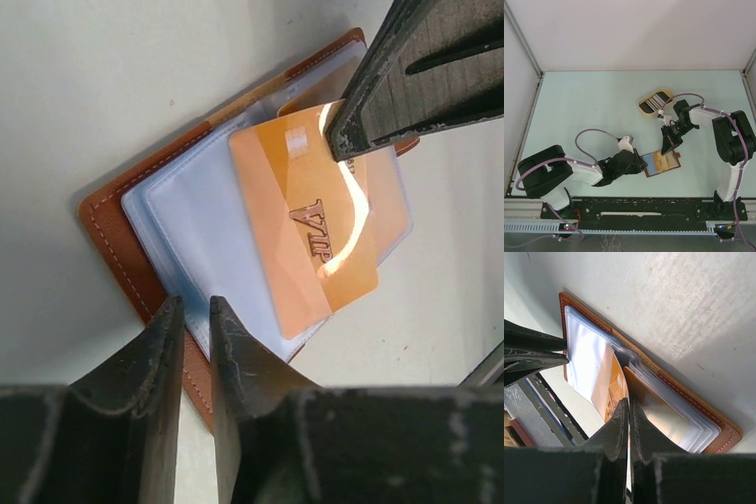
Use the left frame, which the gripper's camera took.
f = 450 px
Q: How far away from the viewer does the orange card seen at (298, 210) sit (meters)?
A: Estimated at 0.18 m.
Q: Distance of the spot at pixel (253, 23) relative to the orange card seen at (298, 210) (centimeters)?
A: approx 7 cm
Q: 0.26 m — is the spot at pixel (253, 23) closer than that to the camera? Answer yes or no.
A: Yes.
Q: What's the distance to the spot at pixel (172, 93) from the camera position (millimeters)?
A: 149 mm or so.
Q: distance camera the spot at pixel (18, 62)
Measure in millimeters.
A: Maybe 114 mm.
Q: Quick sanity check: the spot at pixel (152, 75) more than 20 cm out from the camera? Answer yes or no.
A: No.
